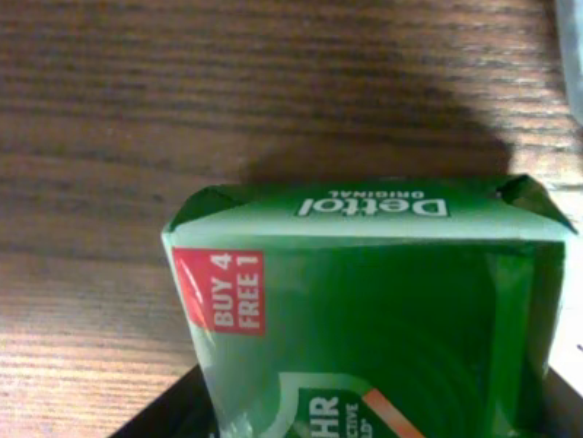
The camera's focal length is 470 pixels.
Question: Compute the depth of the spot at (22, 59) in camera coordinates. I need it in cm. No need to be exact. Don't use digits.
Answer: Nine centimetres.

Question: If I'm looking through this camera, how far away is the spot at (505, 351)? I need it in cm. No need to be exact. Don't use digits.
Answer: Six centimetres.

Question: distance from camera to the spot at (201, 210)? I need it in cm. No need to be exact. Don't use digits.
Answer: Seven centimetres.

Question: please estimate depth for the spot at (322, 92)
I need it in cm. No need to be exact. Don't use digits.
Answer: Eight centimetres.

